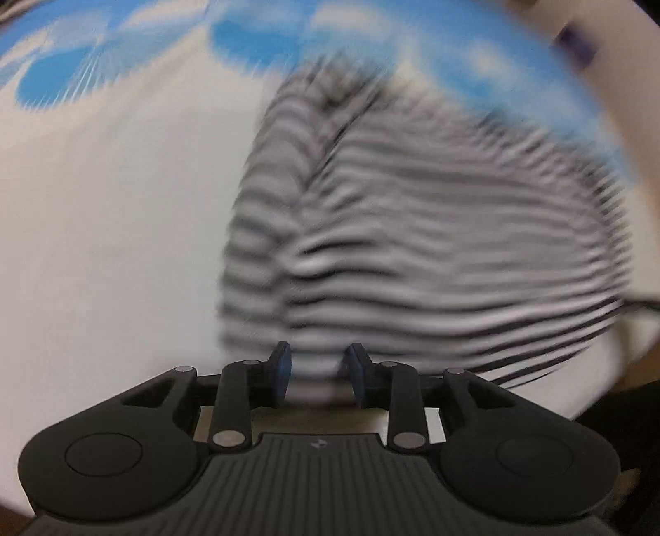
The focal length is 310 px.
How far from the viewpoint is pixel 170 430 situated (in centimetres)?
5.8

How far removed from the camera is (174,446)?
2.09 inches

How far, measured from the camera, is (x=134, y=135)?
218mm

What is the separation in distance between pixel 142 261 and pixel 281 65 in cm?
26.2

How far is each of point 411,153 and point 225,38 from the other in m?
0.288

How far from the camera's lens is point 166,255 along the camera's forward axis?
7.60 inches

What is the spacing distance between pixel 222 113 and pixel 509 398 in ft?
0.968

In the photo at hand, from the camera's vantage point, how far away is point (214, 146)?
0.759ft

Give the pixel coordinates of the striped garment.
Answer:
(433, 230)

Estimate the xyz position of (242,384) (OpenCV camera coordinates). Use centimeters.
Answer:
(-2.4, 3.3, 8.5)

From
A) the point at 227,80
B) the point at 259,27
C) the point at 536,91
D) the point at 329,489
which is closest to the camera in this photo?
the point at 329,489

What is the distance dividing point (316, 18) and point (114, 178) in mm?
393

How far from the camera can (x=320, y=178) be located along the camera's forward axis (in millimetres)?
211

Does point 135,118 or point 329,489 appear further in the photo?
point 135,118

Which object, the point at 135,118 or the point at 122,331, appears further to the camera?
the point at 135,118

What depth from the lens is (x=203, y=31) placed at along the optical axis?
28.8 centimetres

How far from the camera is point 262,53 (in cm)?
29.0

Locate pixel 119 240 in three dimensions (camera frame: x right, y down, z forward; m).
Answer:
(-0.149, -0.025, 0.188)
